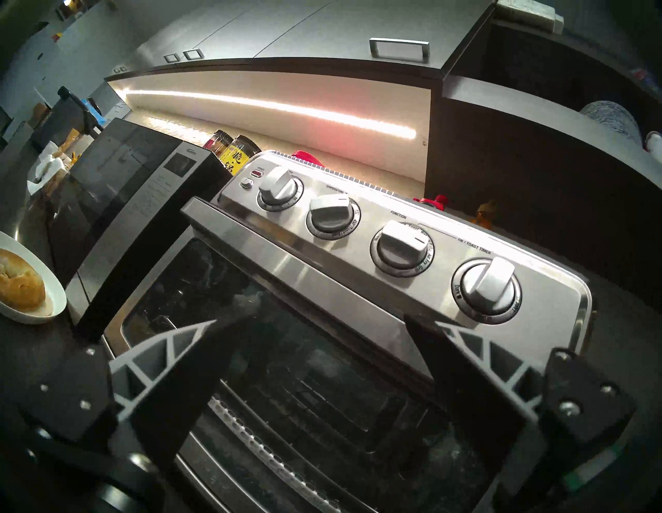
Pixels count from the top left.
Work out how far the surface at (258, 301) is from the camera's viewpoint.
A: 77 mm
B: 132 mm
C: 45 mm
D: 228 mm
D: 228 mm
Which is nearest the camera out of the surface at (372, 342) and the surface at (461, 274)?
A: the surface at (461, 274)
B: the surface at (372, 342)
B: the surface at (372, 342)
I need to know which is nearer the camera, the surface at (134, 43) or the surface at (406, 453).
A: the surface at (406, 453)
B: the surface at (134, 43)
A: the surface at (406, 453)
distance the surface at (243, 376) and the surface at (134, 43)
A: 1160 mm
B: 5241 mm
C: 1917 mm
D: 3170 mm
B: 5241 mm
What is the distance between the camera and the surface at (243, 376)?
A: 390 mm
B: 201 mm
B: 201 mm
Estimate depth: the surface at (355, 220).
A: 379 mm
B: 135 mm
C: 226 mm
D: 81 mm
C: 226 mm
